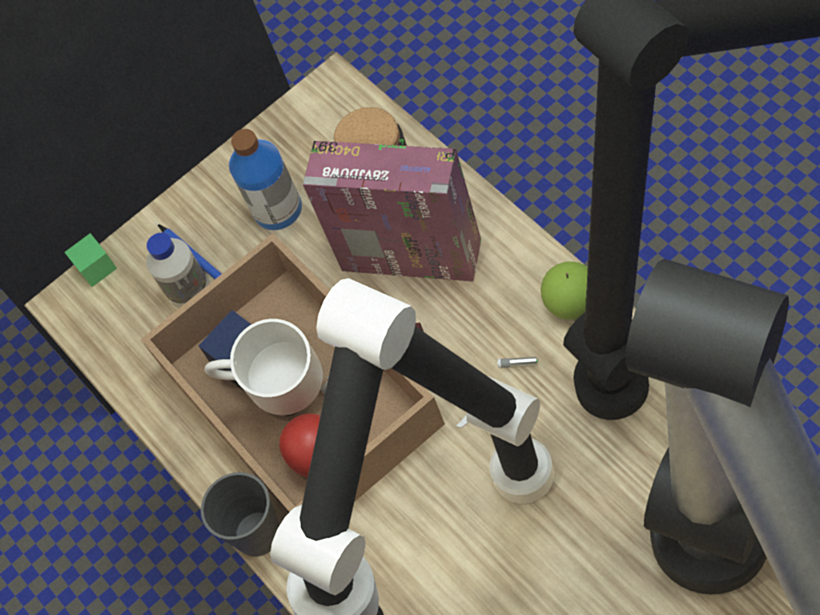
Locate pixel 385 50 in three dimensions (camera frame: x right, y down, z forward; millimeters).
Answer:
(-47, -494, 2909)

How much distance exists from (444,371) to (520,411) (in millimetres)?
235

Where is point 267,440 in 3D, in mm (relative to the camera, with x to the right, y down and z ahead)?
(-164, 154, 1754)

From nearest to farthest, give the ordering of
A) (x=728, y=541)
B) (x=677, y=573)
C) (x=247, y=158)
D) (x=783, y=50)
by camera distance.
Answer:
(x=728, y=541)
(x=677, y=573)
(x=247, y=158)
(x=783, y=50)

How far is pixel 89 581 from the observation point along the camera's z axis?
2504 mm

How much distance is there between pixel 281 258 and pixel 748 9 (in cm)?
72.8

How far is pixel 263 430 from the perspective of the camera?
176.2 centimetres

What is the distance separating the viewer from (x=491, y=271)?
1809 millimetres

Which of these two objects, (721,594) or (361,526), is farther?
(361,526)

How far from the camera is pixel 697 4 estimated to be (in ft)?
4.084

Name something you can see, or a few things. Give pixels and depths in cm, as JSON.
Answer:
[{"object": "battery", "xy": [517, 362], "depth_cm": 173.5}, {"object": "bottle", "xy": [174, 268], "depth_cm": 179.0}]

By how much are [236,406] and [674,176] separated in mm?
1156

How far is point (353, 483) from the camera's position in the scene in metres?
1.176

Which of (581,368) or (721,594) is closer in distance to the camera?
(721,594)

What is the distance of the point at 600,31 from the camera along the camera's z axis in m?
1.202

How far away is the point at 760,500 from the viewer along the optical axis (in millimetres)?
1199

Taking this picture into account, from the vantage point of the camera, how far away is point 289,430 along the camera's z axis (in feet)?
5.511

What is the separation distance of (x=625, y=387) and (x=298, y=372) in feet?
1.208
